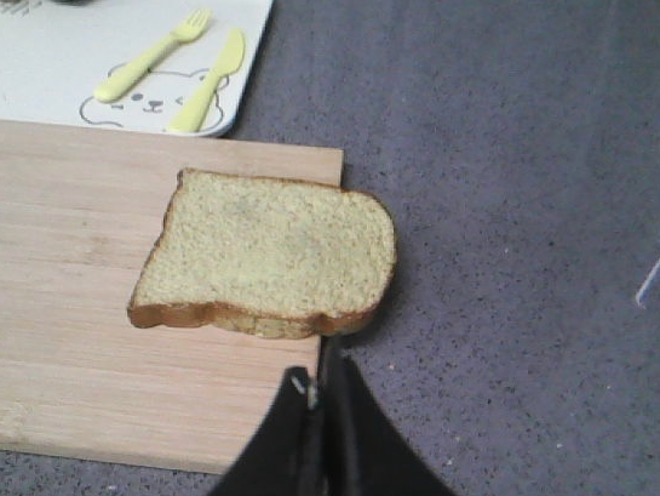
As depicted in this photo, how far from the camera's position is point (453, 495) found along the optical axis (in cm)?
7.2

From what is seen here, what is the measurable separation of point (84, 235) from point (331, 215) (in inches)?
6.09

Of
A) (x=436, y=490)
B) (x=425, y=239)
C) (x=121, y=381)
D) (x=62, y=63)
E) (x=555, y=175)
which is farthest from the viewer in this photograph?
(x=62, y=63)

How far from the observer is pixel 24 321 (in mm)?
326

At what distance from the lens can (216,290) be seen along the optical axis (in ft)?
1.07

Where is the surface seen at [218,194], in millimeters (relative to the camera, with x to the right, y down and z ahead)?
(-71, -34, 376)

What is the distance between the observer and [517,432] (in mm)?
315

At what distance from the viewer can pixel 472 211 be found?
423 mm

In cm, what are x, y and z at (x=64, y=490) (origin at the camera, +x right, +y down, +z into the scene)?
(-12.6, 11.5, 28.3)

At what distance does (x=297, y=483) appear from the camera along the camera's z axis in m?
0.07

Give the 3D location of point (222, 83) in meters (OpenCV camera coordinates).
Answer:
(-0.092, -0.140, 0.506)

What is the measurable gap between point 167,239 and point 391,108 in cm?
24.0

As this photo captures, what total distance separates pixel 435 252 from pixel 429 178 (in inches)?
2.85

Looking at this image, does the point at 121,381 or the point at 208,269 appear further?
the point at 208,269

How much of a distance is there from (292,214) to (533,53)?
13.31 inches

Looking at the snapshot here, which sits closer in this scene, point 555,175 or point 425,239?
point 425,239

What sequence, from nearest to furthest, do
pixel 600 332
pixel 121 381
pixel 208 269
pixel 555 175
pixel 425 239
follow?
pixel 121 381 → pixel 208 269 → pixel 600 332 → pixel 425 239 → pixel 555 175

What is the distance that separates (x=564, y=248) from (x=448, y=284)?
8.8 cm

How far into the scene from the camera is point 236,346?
0.32 m

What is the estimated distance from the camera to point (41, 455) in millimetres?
294

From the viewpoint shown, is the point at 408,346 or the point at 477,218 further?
the point at 477,218

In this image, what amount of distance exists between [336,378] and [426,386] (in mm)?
237

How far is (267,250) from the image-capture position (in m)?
0.35
